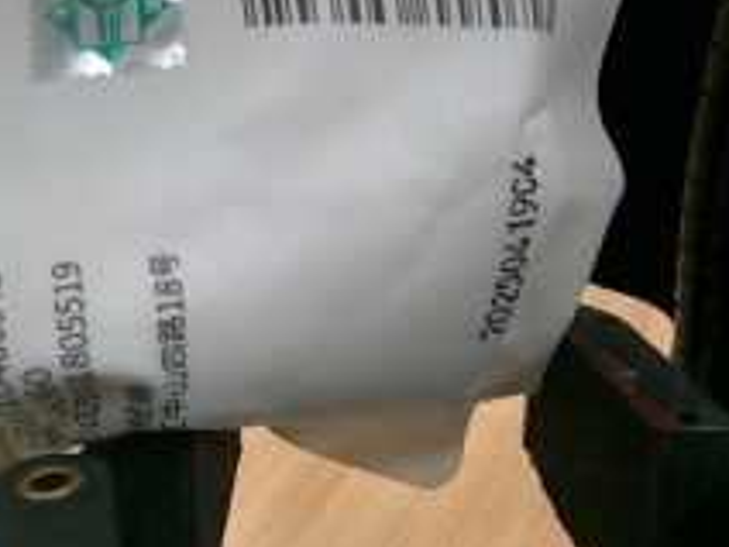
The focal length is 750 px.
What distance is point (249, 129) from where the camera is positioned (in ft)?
0.201

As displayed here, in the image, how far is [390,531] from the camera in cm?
23.3

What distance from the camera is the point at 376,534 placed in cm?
23.0

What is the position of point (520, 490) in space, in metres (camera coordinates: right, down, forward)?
(0.054, 0.075, 0.259)

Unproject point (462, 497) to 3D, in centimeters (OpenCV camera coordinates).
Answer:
(3.3, 7.6, 25.2)

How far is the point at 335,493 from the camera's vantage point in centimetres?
24.3

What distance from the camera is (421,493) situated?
0.820 ft

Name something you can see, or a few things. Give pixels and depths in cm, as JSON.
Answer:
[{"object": "white pouch", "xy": [101, 197], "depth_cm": 6.0}]

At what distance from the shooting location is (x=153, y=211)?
0.060 meters

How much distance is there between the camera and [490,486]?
259mm

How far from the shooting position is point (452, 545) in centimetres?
23.1
